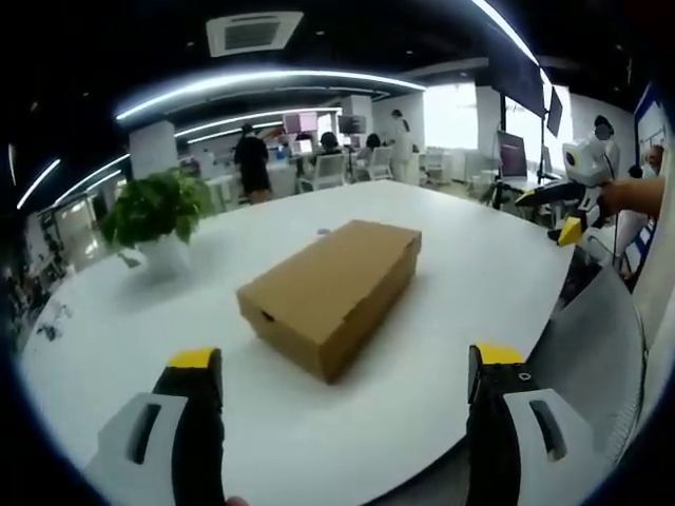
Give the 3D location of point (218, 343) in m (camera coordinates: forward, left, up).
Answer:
(0.300, 0.208, -0.151)

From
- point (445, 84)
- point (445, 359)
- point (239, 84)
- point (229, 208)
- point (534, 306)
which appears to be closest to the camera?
point (445, 359)

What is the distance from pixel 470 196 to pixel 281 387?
296.0 cm

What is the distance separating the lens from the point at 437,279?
0.416 m

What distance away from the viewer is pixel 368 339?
0.303m

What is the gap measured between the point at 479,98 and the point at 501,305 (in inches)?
214.79

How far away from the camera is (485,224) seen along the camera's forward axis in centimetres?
65.3

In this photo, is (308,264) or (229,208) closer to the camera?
(308,264)

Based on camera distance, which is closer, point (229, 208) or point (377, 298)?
point (377, 298)

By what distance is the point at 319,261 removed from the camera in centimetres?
33.2

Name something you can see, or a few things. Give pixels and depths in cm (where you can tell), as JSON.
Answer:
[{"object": "closed box", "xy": [332, 290], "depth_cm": 27.0}, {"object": "potted plant", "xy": [158, 216], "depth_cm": 38.6}, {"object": "bright window", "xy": [451, 113]}, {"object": "white desk", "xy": [443, 274], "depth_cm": 42.9}, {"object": "big white table", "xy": [422, 348], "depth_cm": 27.9}]

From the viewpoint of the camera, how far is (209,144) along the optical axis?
4.779 metres

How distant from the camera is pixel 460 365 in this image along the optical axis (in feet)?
0.790

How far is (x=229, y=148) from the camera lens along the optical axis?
505.2cm

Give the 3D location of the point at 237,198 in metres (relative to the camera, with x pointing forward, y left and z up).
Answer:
(2.868, 1.544, 0.749)

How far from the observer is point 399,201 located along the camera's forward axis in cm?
90.8

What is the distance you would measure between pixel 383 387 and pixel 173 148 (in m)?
6.206

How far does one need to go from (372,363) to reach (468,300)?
8.25 inches
